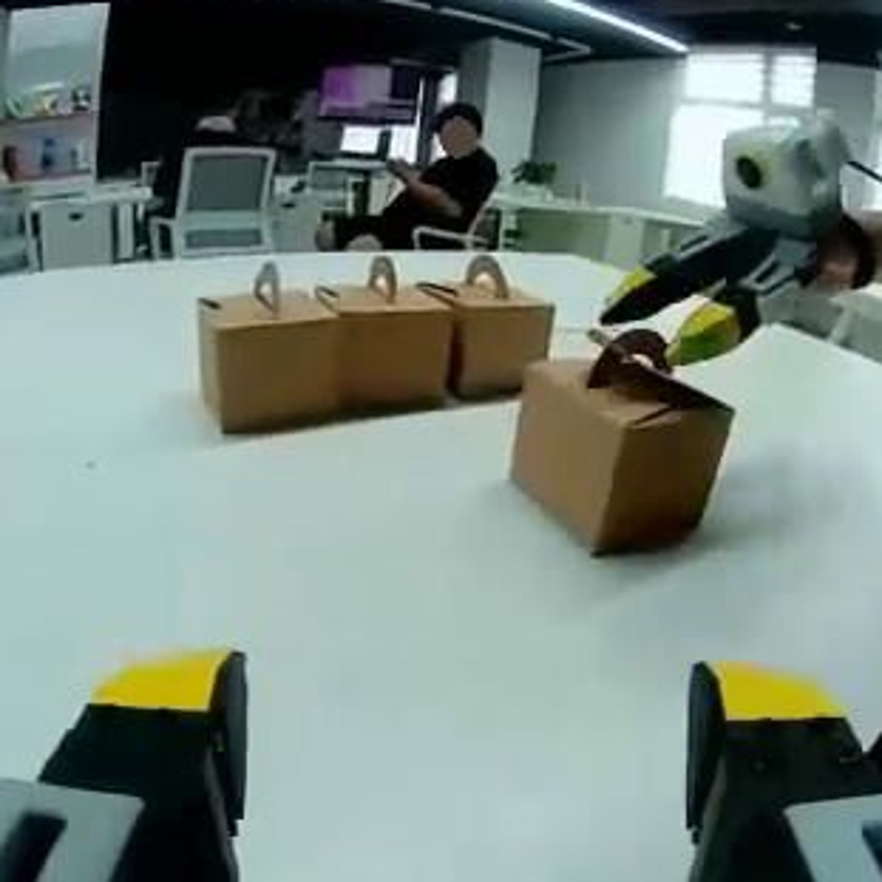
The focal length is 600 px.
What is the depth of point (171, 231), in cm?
241.1
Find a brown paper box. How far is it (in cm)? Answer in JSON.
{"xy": [500, 321], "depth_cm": 51.9}
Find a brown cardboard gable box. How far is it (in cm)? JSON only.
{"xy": [619, 443], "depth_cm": 30.4}
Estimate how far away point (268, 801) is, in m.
0.168
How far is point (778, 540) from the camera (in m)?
0.349
